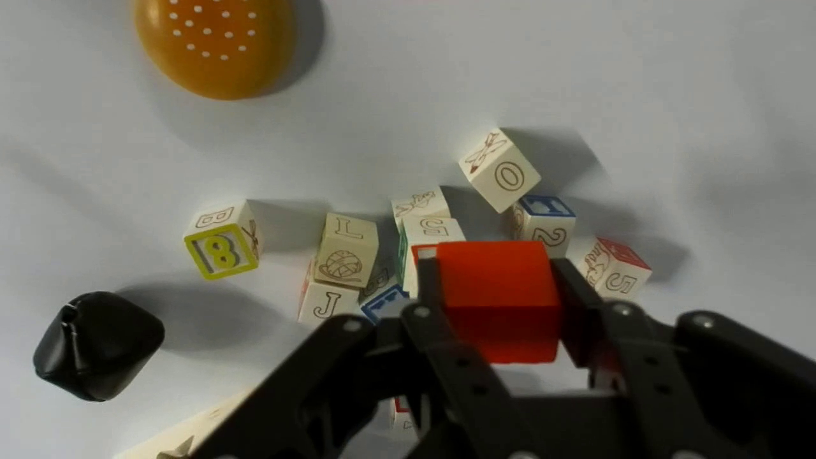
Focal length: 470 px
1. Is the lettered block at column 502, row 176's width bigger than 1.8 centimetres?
yes
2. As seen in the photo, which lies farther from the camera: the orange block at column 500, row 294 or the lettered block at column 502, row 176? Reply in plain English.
Comparing the lettered block at column 502, row 176 and the orange block at column 500, row 294, the more distant object is the lettered block.
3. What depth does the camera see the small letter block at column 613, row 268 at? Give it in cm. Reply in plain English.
The distance between the lens and the small letter block at column 613, row 268 is 29.8 centimetres.
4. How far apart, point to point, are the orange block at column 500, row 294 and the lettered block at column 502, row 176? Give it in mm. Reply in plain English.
In the real scene, the orange block at column 500, row 294 and the lettered block at column 502, row 176 are separated by 121 millimetres, point to point.
